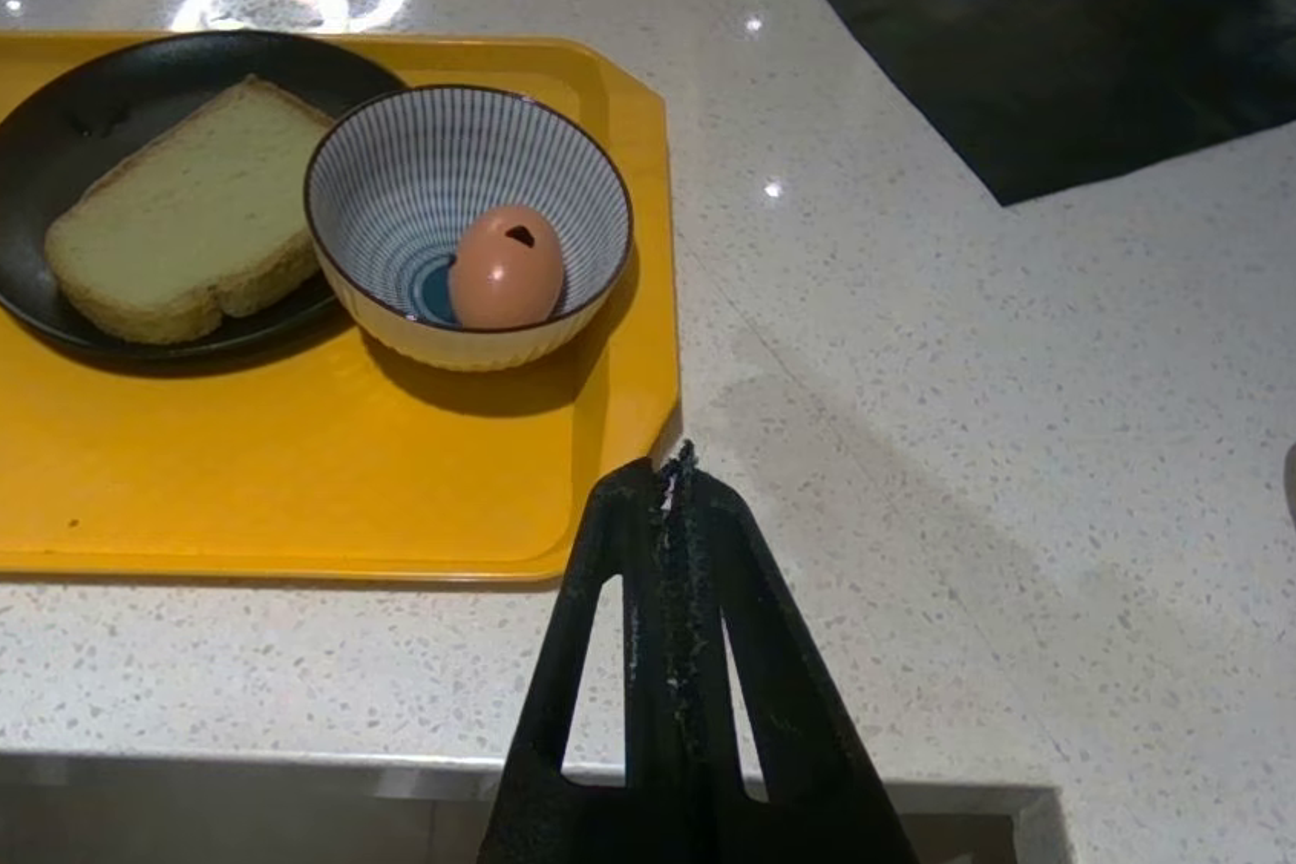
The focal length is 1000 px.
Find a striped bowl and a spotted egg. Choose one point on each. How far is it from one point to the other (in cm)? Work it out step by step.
Striped bowl: at (440, 163), depth: about 37.7 cm
Spotted egg: at (509, 268), depth: about 34.6 cm
Difference in the image plane: about 5.6 cm
Depth difference = 37.7 - 34.6 = 3.1 cm
Distance = sqrt(difference in the image plane^2 + depth difference^2) = sqrt(5.6^2 + 3.1^2) = 6.4 cm
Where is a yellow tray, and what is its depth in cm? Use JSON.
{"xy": [43, 483], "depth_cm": 36.7}
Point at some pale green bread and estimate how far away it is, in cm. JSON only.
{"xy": [195, 215], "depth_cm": 39.9}
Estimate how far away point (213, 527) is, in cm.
36.0
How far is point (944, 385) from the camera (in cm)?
40.6
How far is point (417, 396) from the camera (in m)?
0.389
